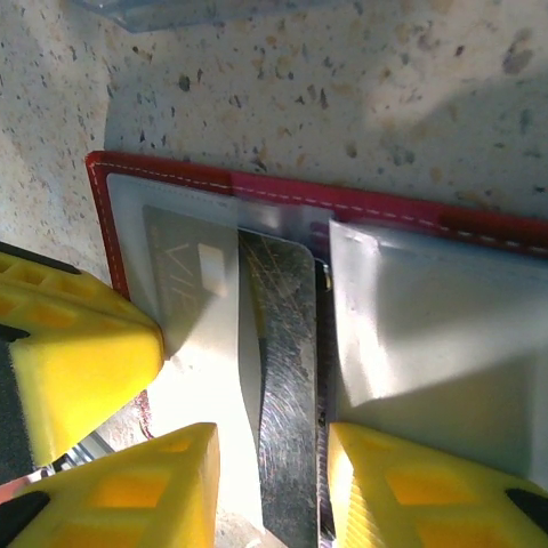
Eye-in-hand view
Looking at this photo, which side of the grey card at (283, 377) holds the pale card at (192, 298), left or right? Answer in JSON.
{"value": "left"}

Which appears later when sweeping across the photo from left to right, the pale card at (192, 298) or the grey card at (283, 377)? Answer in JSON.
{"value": "the grey card"}

